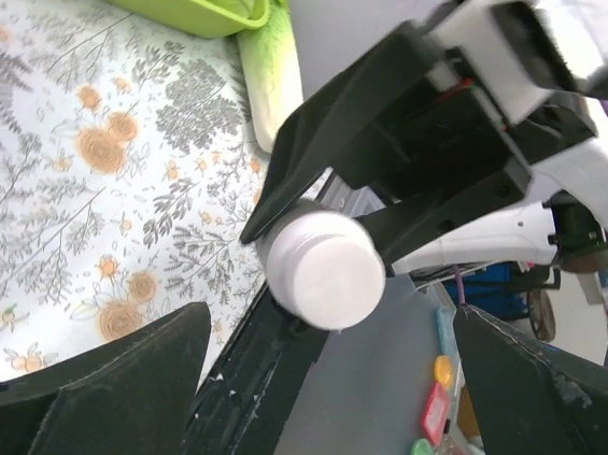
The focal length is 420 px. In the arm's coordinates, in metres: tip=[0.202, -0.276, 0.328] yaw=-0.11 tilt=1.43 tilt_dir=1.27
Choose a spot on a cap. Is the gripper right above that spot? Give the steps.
Cap: pixel (323, 269)
Where the gripper would land: (11, 391)
Error right in the picture ≈ 0.007 m
Error up in the picture ≈ 0.022 m
Picture right, in the arm's axes = (cos(yaw), sin(yaw)) = (cos(-0.11), sin(-0.11)) = (0.994, -0.110)
Picture up, in the arm's axes = (-sin(yaw), cos(yaw)) = (0.110, 0.994)
Move = error right × picture right + error up × picture up = 0.007 × (0.994, -0.110) + 0.022 × (0.110, 0.994) = (0.009, 0.021) m
Goal = tip + move = (0.202, -0.276) + (0.009, 0.021) = (0.211, -0.255) m
Distance to move = √(0.009² + 0.021²) = 0.023 m
Lined up (within 0.02 m)? 0.023 ≥ 0.02, so no
